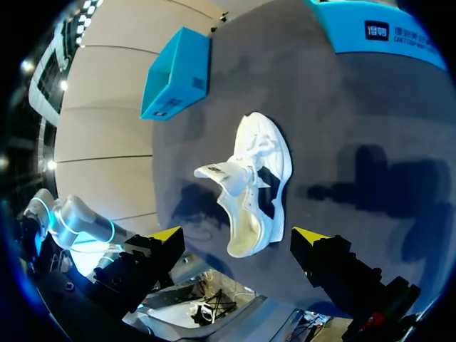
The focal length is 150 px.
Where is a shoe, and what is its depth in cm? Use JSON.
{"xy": [254, 185], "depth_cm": 24.3}
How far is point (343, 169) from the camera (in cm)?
22.2
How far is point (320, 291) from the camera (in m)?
0.243
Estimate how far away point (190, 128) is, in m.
0.520
